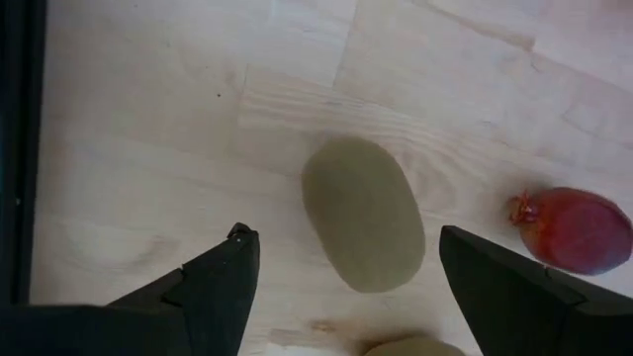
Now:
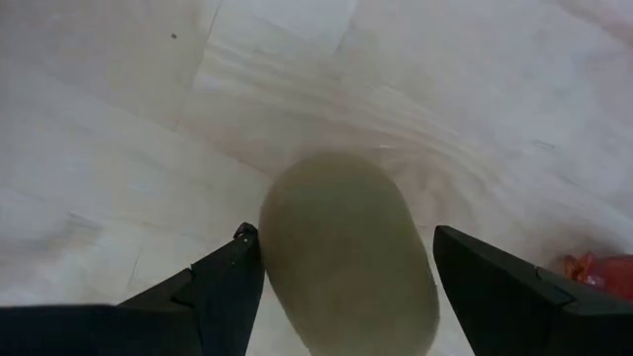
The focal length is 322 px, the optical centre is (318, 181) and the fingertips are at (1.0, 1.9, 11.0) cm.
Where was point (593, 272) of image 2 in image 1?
[531, 203]
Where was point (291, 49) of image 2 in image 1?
[302, 90]
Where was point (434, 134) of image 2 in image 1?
[410, 130]
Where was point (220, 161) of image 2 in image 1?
[262, 176]
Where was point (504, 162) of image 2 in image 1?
[461, 140]
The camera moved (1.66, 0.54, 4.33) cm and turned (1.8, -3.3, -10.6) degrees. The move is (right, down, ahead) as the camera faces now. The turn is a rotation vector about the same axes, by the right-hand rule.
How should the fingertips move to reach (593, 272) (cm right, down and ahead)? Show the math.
In image 1: (531, 203)
Lens distortion: small
With the camera's turn undone = (531, 203) rotated by (-1.8, 3.3, 10.6) degrees = (551, 257)
Shift in x = 551 - 593 = -42 px
Pixels from centre = 551 - 318 = 233 px
Depth = (focal length × move right - pixels from centre × move ahead) / shift = (322 × 1.66 - 233 × 4.33) / (-42) = (534.52 - 1008.89) / (-42) = -474.37 / (-42) = 11.3 cm
Right of the camera = (x - centre x) × depth / focal length = (593 - 318) × 11.3 / 322 = 9.7 cm
Down from the camera = (y - centre y) × depth / focal length = (272 - 181) × 11.3 / 322 = 3.2 cm
Offset = (right, down, depth) - fingertips = (9.7, 3.2, 11.3) - (1.0, 1.9, 11.0) = (8.7, 1.3, 0.3) cm
Would the fingertips close on that exact spot? no
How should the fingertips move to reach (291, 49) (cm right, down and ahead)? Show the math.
In image 1: (302, 90)
Lens distortion: small
With the camera's turn undone = (302, 90) rotated by (-1.8, 3.3, 10.6) degrees = (336, 101)
Shift in y = 101 - 49 = 52 px
Pixels from centre = 101 - 181 = -80 px
Depth = (focal length × move down - pixels from centre × move ahead) / shift = (322 × 0.54 - (-80) × 4.33) / 52 = (173.88 - (-346.4)) / 52 = 520.28 / 52 = 10.0 cm
Right of the camera = (x - centre x) × depth / focal length = (291 - 318) × 10.0 / 322 = -0.8 cm
Down from the camera = (y - centre y) × depth / focal length = (49 - 181) × 10.0 / 322 = -4.1 cm
Offset = (right, down, depth) - fingertips = (-0.8, -4.1, 10.0) - (1.0, 1.9, 11.0) = (-1.8, -6.0, -1.0) cm
Would the fingertips close on that exact spot? no
